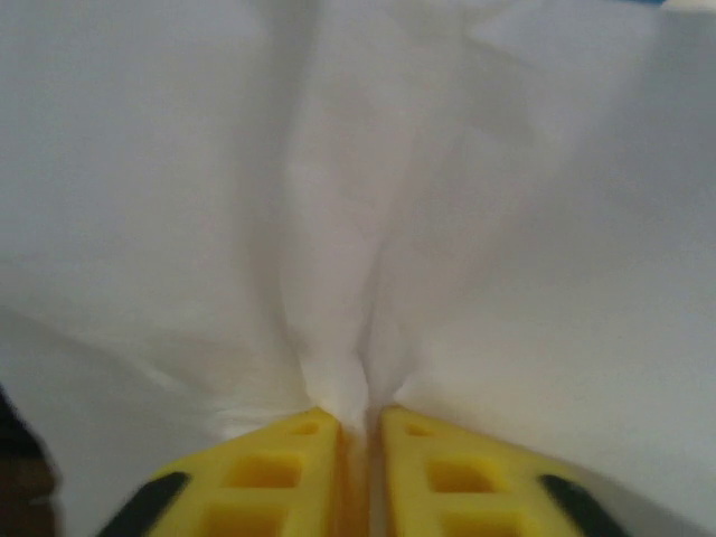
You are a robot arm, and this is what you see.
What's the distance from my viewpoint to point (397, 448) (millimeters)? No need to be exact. about 74 mm
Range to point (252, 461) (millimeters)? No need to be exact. about 71 mm
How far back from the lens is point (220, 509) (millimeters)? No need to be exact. about 58 mm
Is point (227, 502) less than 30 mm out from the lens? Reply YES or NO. NO
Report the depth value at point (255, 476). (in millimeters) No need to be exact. about 72 mm
